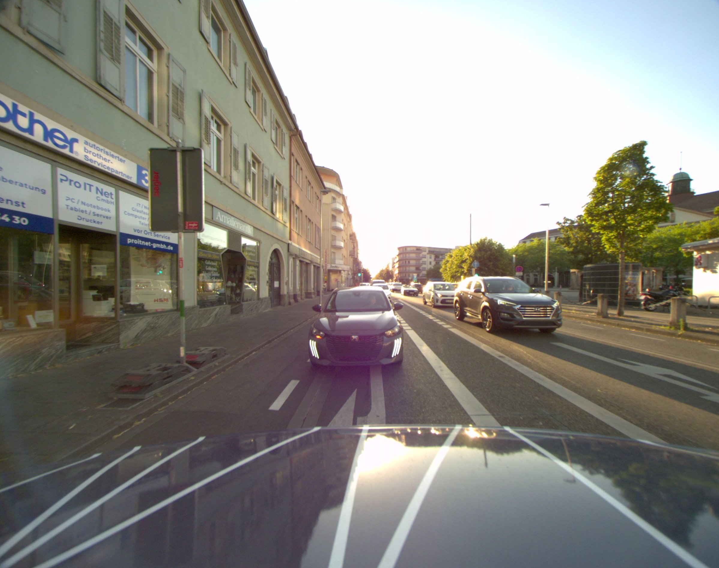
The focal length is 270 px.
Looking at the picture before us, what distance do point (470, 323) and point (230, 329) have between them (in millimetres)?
8567

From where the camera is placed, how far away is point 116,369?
191 inches

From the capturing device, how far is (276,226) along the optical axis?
14941 mm

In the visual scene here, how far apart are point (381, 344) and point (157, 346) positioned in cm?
543

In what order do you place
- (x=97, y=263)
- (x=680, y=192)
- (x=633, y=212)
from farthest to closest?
(x=680, y=192)
(x=633, y=212)
(x=97, y=263)

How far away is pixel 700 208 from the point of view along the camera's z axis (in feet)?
233

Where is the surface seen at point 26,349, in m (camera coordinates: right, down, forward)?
(-4.86, 0.96, 4.12)

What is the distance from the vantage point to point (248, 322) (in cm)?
1055

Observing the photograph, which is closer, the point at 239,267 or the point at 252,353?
the point at 252,353

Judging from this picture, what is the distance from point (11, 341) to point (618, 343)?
12.8 metres

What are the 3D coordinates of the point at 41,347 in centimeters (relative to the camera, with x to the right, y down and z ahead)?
(-486, 98, 430)

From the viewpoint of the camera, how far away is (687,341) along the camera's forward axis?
7.72 meters

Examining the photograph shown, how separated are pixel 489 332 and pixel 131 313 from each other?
8911 millimetres

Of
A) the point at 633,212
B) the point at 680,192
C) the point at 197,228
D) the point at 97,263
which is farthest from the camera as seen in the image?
the point at 680,192

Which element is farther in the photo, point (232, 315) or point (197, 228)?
point (232, 315)

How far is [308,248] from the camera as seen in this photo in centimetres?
2266

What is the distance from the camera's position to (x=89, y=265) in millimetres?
7213

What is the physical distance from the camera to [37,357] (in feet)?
14.0

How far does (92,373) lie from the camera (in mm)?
4683

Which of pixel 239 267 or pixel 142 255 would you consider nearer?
pixel 142 255

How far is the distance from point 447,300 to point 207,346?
40.0ft

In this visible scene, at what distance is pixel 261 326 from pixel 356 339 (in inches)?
242

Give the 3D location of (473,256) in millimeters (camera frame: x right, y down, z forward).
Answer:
(14060, -3433, 33445)
